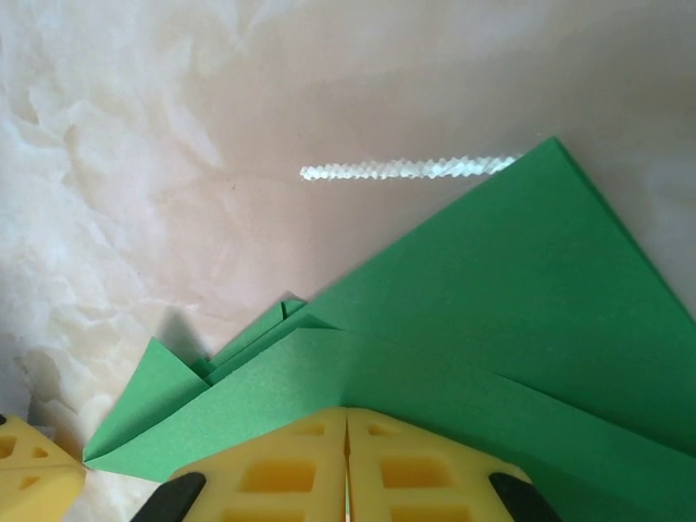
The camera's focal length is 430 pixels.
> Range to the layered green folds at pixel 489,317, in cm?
6.9 centimeters
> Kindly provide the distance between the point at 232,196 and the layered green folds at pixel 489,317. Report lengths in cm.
5.7 centimeters
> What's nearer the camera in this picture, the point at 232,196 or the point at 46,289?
the point at 232,196
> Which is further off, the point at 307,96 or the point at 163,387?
the point at 163,387
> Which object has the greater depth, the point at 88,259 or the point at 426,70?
the point at 88,259
